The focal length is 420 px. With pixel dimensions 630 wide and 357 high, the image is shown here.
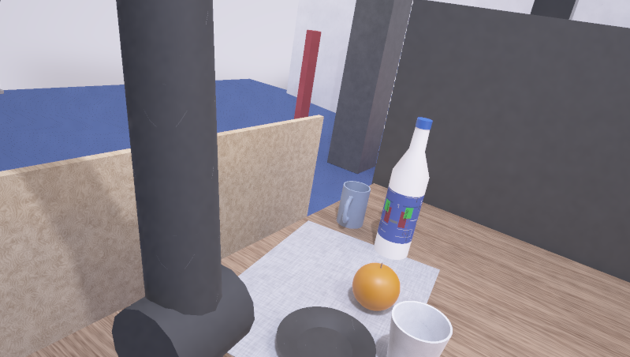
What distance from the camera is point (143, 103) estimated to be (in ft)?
1.147

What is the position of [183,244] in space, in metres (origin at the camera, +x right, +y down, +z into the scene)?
(-0.122, 0.061, 0.390)

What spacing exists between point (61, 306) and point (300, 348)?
20.25 inches

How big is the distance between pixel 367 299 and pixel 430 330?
0.395 ft

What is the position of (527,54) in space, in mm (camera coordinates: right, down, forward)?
(507, -294, 1005)

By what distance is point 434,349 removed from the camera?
0.549m

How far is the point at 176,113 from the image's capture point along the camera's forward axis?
353 mm

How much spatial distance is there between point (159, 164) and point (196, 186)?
3.7 centimetres

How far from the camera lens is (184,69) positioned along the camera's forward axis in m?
0.345

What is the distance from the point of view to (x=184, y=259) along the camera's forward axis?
395mm

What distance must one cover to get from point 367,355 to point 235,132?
647mm

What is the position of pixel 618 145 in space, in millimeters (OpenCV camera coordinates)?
(679, -73, 942)

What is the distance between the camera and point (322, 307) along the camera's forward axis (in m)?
0.692

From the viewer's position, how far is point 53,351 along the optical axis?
55.2 cm

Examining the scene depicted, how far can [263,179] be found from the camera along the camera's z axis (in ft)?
4.014

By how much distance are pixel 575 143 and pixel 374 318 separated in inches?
26.03

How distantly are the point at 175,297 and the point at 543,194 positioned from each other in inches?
37.78

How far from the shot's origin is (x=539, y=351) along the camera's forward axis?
2.319 feet
